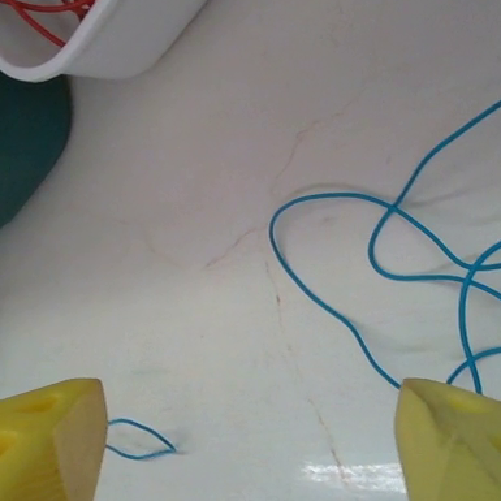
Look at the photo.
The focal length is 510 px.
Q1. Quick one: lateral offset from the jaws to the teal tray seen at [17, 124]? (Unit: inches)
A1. 4.9 inches to the left

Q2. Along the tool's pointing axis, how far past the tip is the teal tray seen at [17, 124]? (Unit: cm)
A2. roughly 19.7 centimetres

